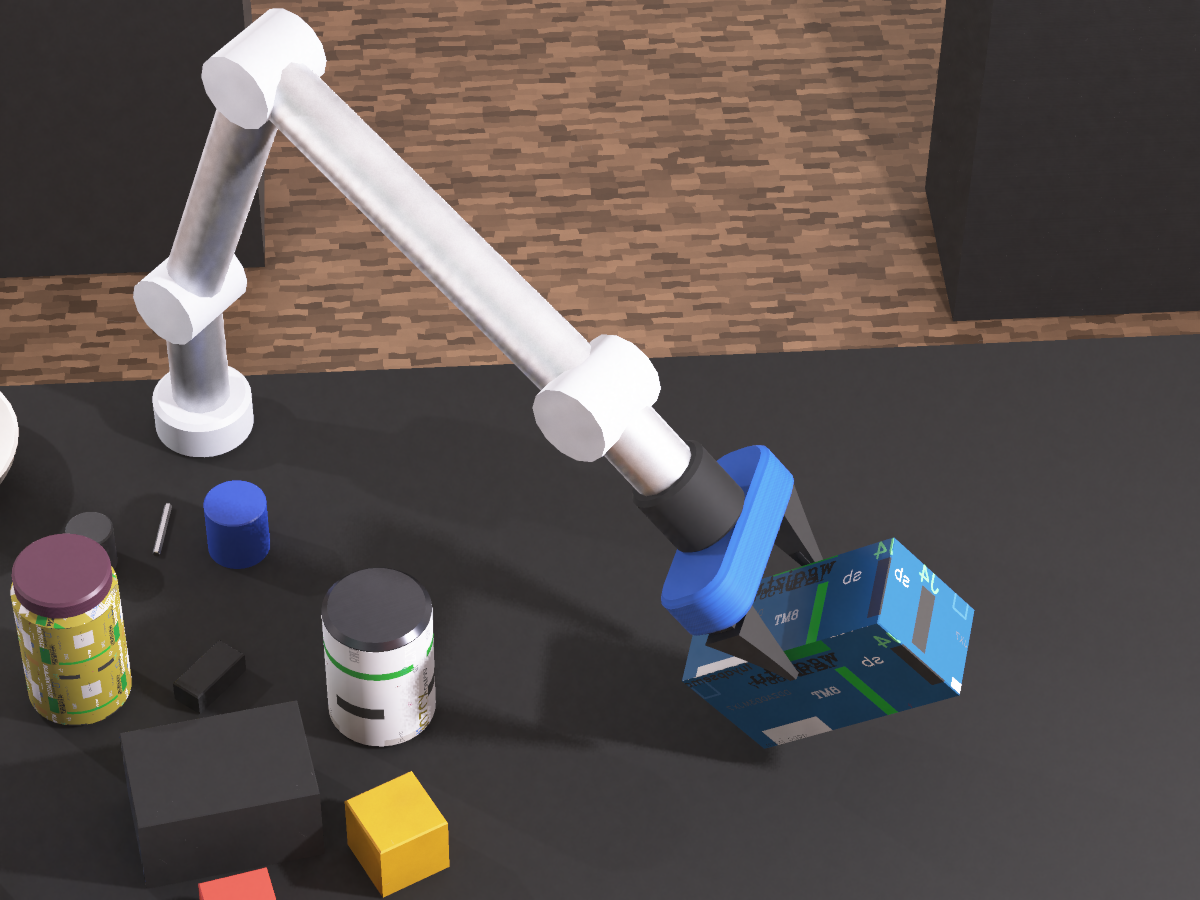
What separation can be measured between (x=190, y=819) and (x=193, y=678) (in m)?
0.16

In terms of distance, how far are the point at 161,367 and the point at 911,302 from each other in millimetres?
840

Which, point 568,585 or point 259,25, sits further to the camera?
point 568,585

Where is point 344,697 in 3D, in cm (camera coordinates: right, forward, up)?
(-17.3, 222.7, -16.7)

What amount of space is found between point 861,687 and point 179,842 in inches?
17.93

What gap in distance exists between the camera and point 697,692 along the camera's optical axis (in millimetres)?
2190

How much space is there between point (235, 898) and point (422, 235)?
0.44 metres

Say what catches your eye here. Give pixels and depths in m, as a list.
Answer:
- can (379, 656): 2.183 m
- cylinder (237, 524): 2.334 m

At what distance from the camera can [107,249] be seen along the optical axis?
3.69 metres

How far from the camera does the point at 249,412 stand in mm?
2443

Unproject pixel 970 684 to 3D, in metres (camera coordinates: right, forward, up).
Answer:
(0.259, 2.303, -0.164)

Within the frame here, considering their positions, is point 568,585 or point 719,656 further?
point 568,585

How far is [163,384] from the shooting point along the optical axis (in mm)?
2446

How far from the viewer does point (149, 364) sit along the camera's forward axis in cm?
362.5

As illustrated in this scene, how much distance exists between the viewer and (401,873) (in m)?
2.16

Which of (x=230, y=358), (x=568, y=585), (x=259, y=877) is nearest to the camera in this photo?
(x=259, y=877)

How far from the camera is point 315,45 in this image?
214.3 cm

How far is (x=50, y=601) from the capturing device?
2176 mm
